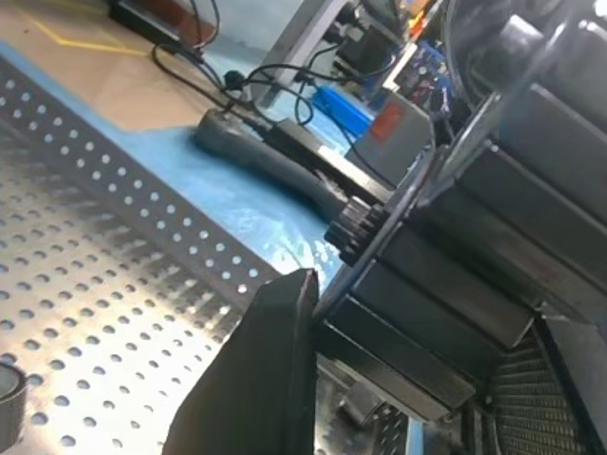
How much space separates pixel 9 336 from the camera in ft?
0.811

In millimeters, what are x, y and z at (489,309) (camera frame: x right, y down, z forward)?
(24, 11, 74)

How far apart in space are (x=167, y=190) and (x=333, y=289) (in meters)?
0.318

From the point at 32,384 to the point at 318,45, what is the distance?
0.752 meters

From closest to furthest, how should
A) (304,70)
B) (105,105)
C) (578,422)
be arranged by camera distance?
(578,422) → (105,105) → (304,70)

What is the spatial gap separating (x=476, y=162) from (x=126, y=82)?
64.3 cm

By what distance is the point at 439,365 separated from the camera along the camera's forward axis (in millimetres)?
78

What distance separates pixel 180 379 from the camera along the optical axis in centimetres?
28.8

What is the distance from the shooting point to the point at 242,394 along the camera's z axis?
6.7 centimetres

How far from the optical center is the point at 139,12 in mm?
900

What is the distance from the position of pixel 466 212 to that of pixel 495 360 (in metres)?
0.023

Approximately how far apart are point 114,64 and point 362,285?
0.673 metres

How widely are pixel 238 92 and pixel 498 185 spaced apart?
2.993 ft

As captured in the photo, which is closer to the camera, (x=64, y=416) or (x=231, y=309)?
(x=64, y=416)

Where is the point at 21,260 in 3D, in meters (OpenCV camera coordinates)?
(-0.140, 0.017, 0.292)

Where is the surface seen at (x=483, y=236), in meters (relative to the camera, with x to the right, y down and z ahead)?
(0.021, 0.001, 0.067)

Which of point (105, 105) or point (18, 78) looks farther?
point (105, 105)

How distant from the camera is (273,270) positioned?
378mm

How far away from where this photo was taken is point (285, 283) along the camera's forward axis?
9.0 cm

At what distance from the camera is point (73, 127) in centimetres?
39.3

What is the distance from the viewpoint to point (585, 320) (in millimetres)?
67

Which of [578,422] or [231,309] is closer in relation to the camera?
[578,422]

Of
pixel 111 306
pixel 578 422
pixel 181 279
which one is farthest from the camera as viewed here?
pixel 181 279
